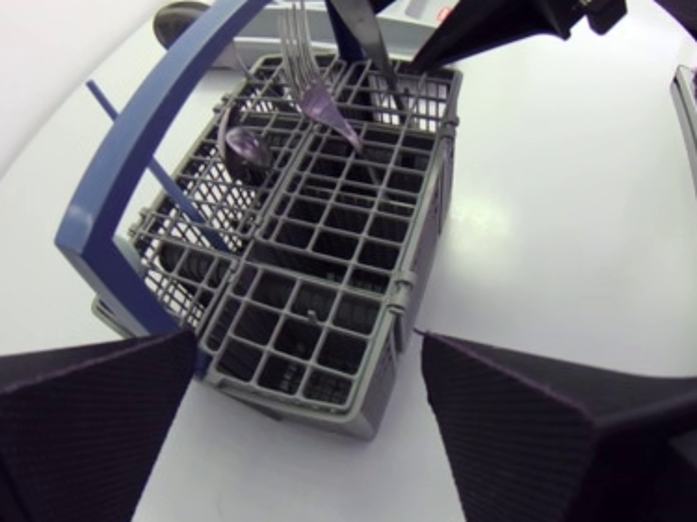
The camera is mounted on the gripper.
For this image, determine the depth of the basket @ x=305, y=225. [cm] Roughly 19.7 centimeters.
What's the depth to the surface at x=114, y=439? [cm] Roughly 6.4 centimeters.
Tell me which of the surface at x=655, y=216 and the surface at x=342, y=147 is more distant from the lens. The surface at x=655, y=216.
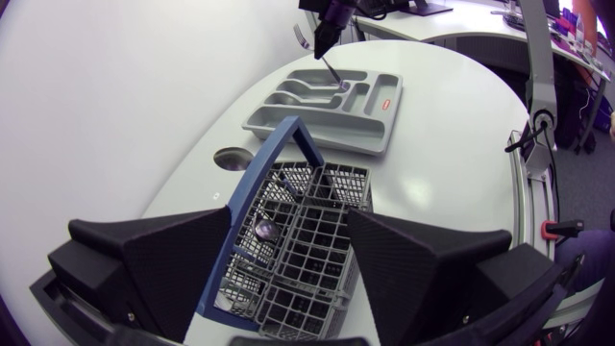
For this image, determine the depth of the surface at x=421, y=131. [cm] Roughly 41.2 centimeters.
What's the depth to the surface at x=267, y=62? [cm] Roughly 94.0 centimeters.
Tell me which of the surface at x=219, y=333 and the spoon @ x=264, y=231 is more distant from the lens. The surface at x=219, y=333.
